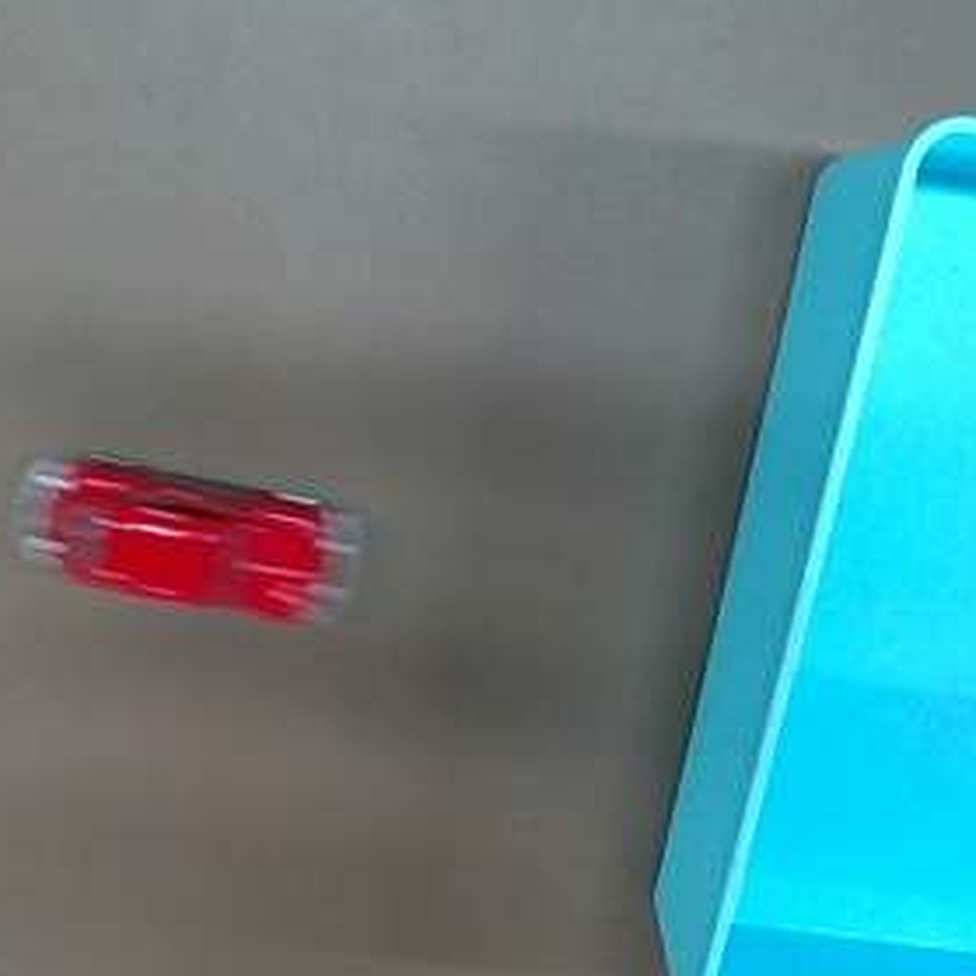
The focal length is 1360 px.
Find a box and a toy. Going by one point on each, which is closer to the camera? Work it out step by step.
Box: pixel (771, 659), depth ≈ 43.4 cm
Toy: pixel (197, 543), depth ≈ 48.6 cm
Compare the depths: 43.4 < 48.6
Answer: box
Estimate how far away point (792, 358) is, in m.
0.465
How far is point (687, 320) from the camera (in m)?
0.484
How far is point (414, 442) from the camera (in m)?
0.502
